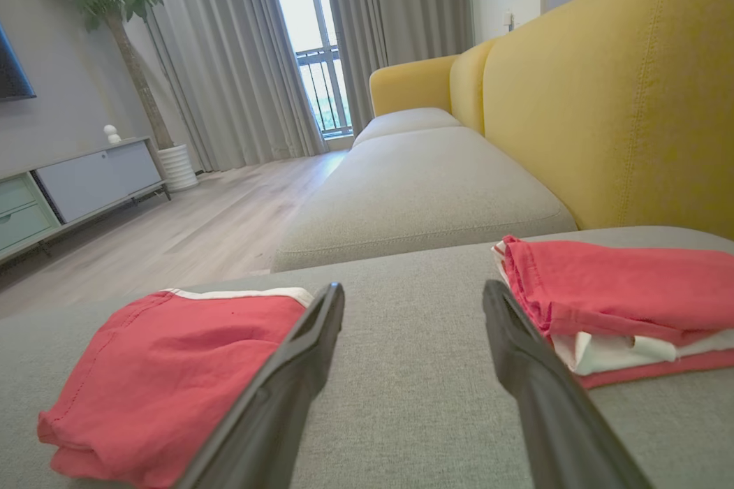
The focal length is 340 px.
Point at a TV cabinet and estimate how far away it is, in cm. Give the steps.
Position in the image: (66, 188)
Endpoints: (37, 166), (64, 231)
Apparent size = sqrt((64 - 37)**2 + (231 - 166)**2) = 70 px
Physical size ~ 36.4 cm
Depth = focal length * physical size / apparent size = 340 * 36.4 / 70 = 176.8 cm
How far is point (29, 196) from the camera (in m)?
1.705
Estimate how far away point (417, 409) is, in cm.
21.6
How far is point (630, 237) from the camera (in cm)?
42.3
